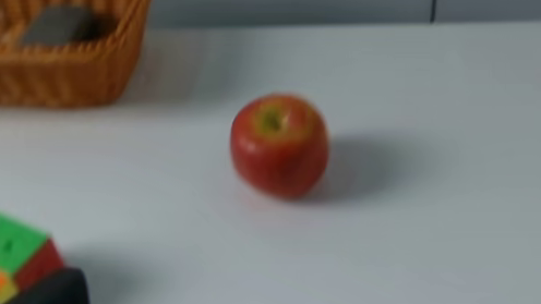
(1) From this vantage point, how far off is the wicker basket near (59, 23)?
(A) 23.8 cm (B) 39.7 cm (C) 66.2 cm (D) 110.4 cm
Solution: (C)
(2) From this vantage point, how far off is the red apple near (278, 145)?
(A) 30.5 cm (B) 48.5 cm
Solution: (B)
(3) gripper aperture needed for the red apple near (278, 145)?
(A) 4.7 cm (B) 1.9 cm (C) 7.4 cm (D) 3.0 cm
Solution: (C)
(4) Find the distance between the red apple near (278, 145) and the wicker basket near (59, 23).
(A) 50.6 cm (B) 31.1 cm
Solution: (B)
